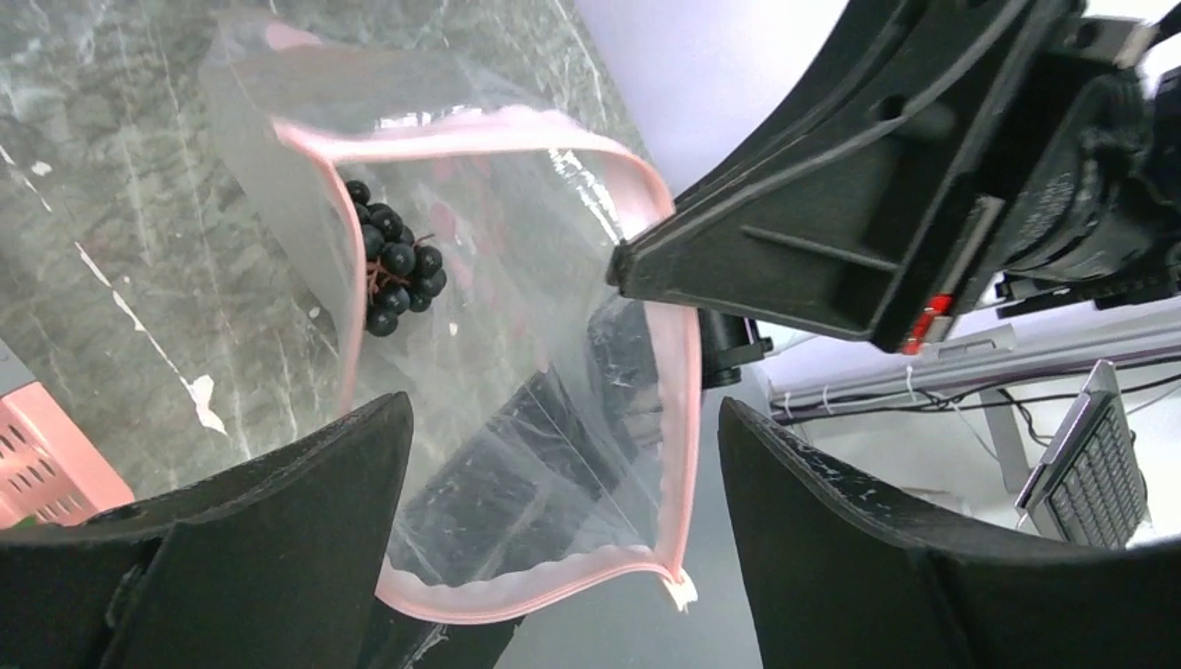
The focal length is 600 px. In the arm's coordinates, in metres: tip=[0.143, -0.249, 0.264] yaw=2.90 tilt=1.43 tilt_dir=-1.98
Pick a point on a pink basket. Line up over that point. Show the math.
Pink basket: pixel (63, 487)
Going straight down, the gripper lands at: (192, 515)
Error right in the picture ≈ -0.062 m
Error up in the picture ≈ -0.006 m (as if seen from straight overhead; perspective puts the point's pixel above the landing spot)
Picture right, in the arm's axes = (cos(yaw), sin(yaw)) = (cos(2.90), sin(2.90)) = (-0.971, 0.239)
Picture up, in the arm's axes = (-sin(yaw), cos(yaw)) = (-0.239, -0.971)
Move = error right × picture right + error up × picture up = -0.062 × (-0.971, 0.239) + (-0.006) × (-0.239, -0.971) = (0.062, -0.009) m
New position = tip + move = (0.143, -0.249) + (0.062, -0.009) = (0.205, -0.258) m
Distance to move = √(0.062² + (-0.009)²) = 0.063 m
Lined up before the move (within 0.02 m)? 0.063 ≥ 0.02, so no
